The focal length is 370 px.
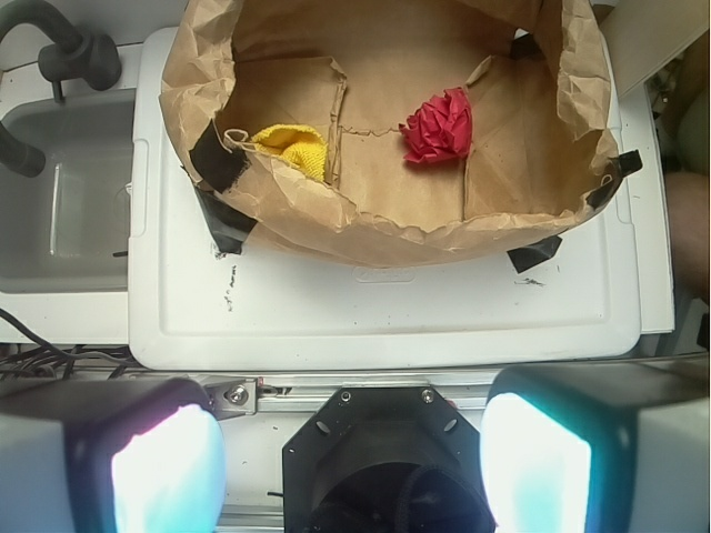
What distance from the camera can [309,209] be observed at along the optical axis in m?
0.169

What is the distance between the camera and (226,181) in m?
0.181

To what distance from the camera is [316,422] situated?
267mm

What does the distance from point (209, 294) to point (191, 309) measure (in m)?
0.018

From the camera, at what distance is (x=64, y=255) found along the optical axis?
34.6 cm

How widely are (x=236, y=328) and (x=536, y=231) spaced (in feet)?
0.721

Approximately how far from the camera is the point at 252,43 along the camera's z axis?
0.285 m

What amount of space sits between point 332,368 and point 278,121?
0.666ft

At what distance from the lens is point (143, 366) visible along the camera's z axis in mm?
292

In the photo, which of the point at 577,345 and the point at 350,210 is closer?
the point at 350,210

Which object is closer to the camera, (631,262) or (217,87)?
(217,87)

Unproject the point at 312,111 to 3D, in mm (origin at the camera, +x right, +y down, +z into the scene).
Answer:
(-21, -131, 296)

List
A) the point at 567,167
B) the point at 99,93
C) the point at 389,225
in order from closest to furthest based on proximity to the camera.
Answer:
the point at 389,225, the point at 567,167, the point at 99,93

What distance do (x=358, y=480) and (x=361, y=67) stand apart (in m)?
0.306

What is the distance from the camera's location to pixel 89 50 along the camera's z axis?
11.33 inches

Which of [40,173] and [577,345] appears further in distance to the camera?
[40,173]

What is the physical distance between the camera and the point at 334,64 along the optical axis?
0.281 m

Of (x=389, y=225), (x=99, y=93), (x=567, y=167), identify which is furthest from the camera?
(x=99, y=93)

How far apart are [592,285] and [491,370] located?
10.7cm

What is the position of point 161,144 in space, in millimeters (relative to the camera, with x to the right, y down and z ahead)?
(-149, -107, 303)

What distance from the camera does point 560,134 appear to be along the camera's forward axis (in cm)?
22.0

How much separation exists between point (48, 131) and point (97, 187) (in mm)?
71

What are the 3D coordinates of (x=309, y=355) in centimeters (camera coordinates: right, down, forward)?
(-2.2, 6.5, 28.3)
